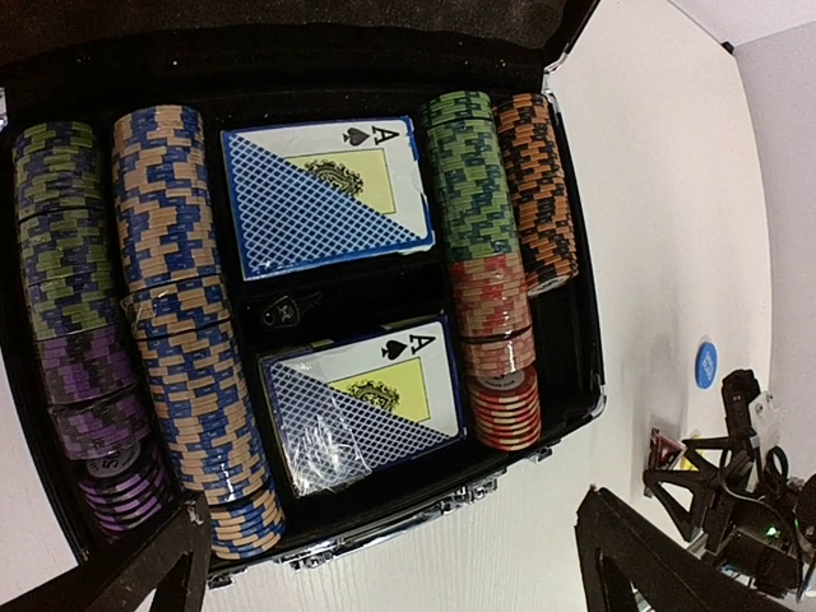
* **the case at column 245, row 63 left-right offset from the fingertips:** left 2.5 in
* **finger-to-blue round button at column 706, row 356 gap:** 17.3 in
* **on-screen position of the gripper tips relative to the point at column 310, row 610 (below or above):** above
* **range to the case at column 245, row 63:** 6.1 in
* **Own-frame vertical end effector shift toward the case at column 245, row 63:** up
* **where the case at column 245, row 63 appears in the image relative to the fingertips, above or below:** above
